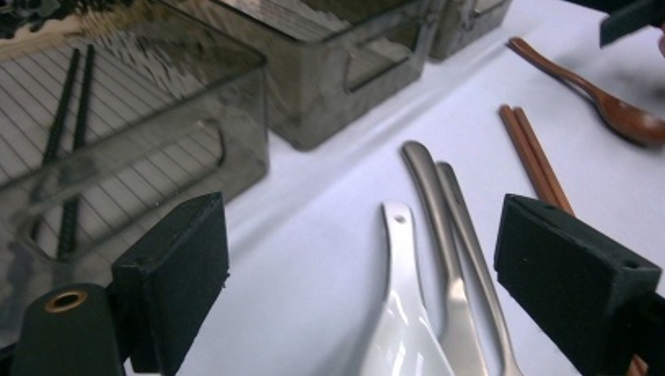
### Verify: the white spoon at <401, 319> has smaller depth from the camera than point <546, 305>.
No.

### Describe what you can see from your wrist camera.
Several utensils lie on a white surface, including a white spoon, metal utensils, and reddish-brown wooden ones. Translucent grey bins stand along the upper left, and the nearest one holds a pair of dark sticks. Two black gripper fingers reach in from the lower left and right.

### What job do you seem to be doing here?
I seem to be sorting utensils from the table into the translucent bins.

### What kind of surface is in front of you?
A plain white tabletop

